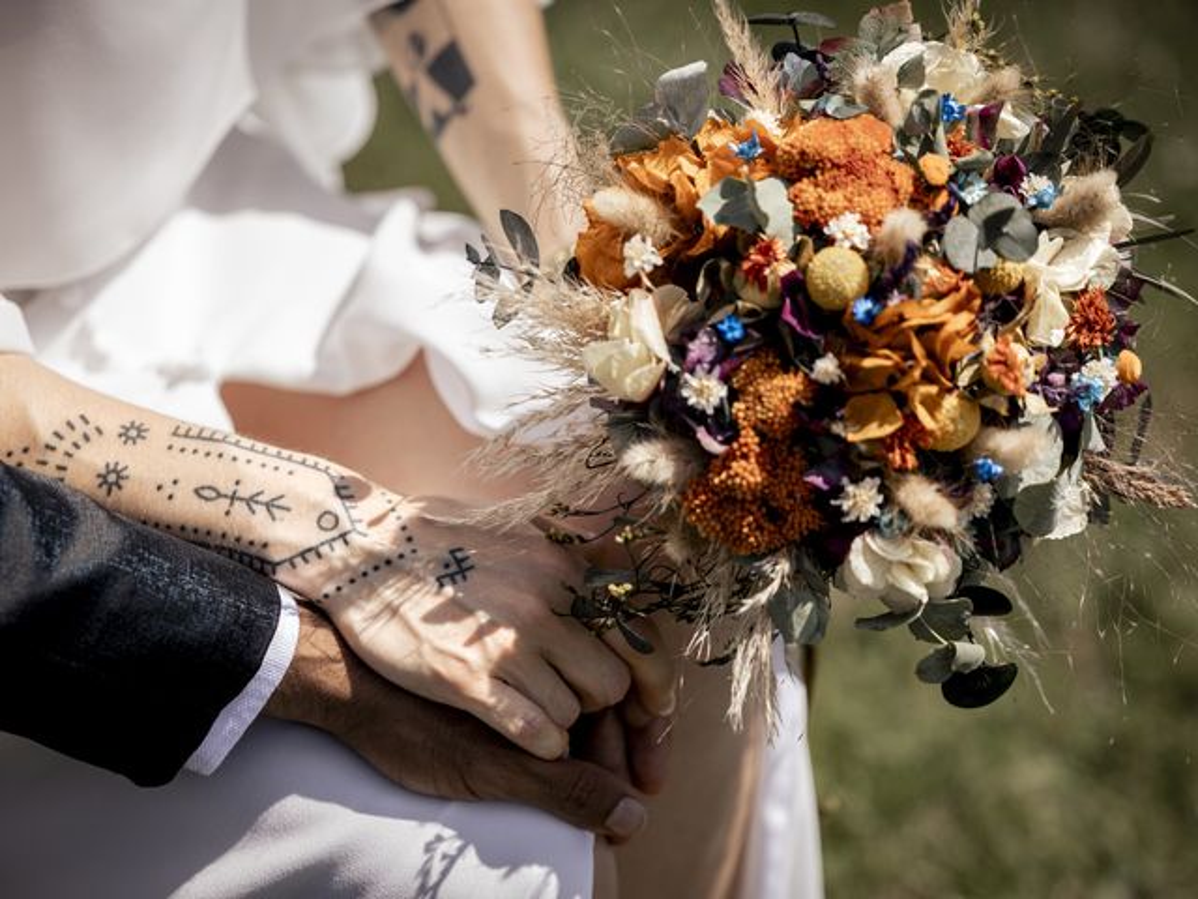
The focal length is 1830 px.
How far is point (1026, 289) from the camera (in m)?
0.725
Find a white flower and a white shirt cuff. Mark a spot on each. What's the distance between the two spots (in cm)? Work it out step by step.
White flower: at (899, 570), depth ≈ 71.6 cm
White shirt cuff: at (249, 693), depth ≈ 77.5 cm
Difference across the image ≈ 27.1 cm
Depth difference = 77.5 - 71.6 = 5.9 cm
Distance = √(difference across the image² + depth difference²) = √(27.1² + 5.9²) = 27.7 cm
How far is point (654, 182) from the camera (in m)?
0.747
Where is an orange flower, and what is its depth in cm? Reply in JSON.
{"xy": [757, 467], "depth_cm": 70.7}
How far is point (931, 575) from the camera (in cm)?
71.4
